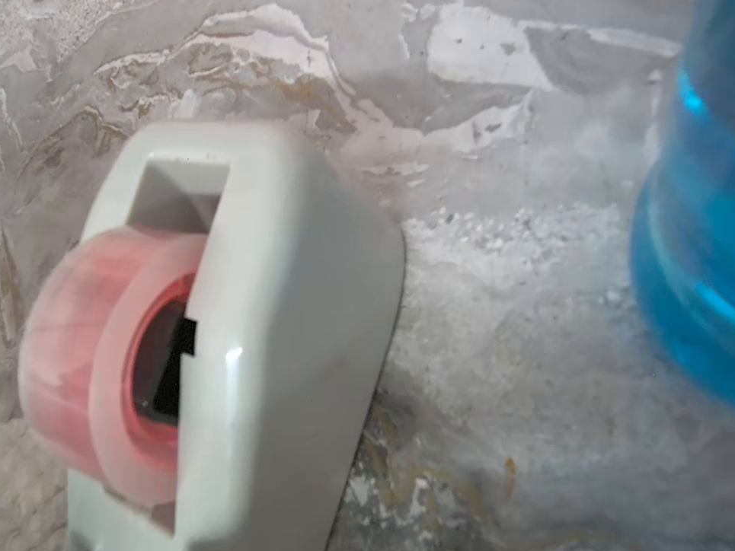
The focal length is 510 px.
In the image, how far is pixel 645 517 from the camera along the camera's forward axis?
0.097 metres

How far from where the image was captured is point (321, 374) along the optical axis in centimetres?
9.7

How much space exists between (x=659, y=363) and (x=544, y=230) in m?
0.033

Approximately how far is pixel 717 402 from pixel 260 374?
8.1cm

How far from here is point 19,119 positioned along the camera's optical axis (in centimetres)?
22.0

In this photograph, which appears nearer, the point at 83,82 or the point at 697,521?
the point at 697,521

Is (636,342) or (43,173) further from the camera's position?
(43,173)

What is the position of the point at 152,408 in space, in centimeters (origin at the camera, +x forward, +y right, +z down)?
(8.4, -3.8, 2.2)

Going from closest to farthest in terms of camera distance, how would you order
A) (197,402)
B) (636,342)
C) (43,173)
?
(197,402)
(636,342)
(43,173)

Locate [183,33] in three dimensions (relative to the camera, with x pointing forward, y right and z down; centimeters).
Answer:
(18.9, -7.1, -8.5)

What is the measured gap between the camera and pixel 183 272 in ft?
0.279

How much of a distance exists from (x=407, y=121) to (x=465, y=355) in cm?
6.0

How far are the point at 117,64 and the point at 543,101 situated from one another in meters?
0.166

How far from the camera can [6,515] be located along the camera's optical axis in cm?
15.4

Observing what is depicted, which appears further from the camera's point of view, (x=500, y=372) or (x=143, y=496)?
(x=500, y=372)

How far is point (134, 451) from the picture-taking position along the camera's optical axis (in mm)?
81

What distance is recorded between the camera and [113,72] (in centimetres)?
20.0

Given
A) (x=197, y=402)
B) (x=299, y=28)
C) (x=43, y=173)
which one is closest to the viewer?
(x=197, y=402)

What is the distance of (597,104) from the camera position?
12.3 cm

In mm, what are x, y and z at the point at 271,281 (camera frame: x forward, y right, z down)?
(82, -16, 1)

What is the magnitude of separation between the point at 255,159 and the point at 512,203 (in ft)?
0.207

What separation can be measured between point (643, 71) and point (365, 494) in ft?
0.345

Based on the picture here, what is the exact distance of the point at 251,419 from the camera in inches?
3.16
